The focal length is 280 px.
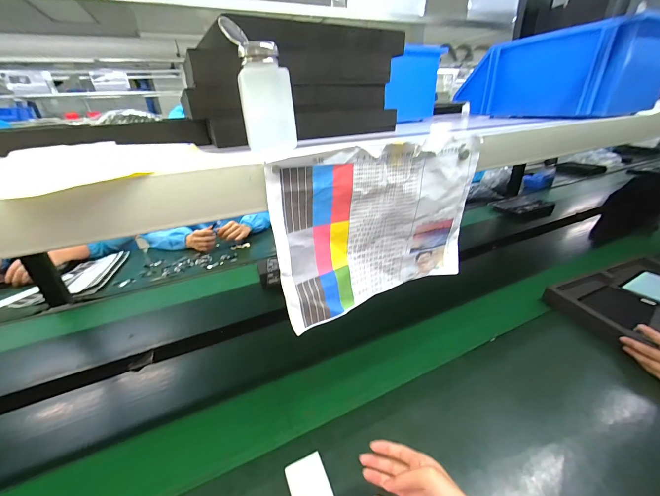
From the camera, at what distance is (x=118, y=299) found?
0.898m

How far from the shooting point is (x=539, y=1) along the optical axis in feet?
2.920

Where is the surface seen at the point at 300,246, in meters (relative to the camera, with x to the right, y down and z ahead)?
(-0.034, -0.002, 0.318)

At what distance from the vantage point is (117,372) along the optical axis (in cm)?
60.9

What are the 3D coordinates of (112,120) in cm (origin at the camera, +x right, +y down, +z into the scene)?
(-45.7, -26.7, 58.6)

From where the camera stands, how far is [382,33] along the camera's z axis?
1.390 ft

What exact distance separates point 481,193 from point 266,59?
1.811 meters

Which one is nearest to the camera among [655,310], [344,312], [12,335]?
[344,312]

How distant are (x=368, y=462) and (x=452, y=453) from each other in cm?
17.5

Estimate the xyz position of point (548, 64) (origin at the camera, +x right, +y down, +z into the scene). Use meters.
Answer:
(0.419, -0.351, 0.535)

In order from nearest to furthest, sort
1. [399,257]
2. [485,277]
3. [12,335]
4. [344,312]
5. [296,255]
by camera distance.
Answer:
[296,255]
[344,312]
[399,257]
[12,335]
[485,277]

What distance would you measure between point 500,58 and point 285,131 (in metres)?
0.584

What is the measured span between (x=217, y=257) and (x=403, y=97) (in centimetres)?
85.1

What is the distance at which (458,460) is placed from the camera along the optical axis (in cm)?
43.2

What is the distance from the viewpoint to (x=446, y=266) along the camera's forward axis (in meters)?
0.453

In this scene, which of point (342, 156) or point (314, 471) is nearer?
point (342, 156)

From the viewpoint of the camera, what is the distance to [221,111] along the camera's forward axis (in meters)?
0.354

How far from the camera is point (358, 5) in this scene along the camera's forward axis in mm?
1235

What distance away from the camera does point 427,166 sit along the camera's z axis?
1.135 feet

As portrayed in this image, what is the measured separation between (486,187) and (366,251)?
1813mm

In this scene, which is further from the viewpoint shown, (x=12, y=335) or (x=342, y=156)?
(x=12, y=335)

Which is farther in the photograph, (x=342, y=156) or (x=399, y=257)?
(x=399, y=257)

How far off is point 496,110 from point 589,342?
0.582 meters
